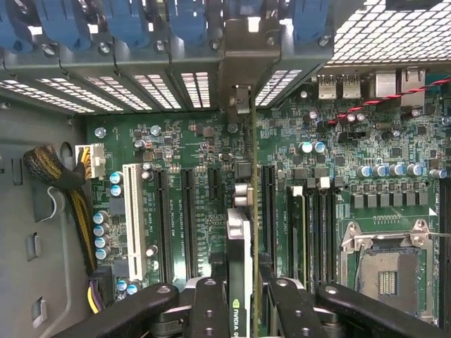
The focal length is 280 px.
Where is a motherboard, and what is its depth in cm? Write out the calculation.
Position in the image: (348, 204)
Opposite edges: (90, 181), (440, 207)
Apparent size = sqrt((440 - 90)^2 + (207 - 181)^2) = 351 px
Actual size ≈ 27.8 cm
Depth = focal length * actual size / apparent size = 280 * 27.8 / 351 = 22.2 cm
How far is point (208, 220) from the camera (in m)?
0.22
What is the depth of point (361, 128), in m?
0.22
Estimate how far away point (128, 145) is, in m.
0.21
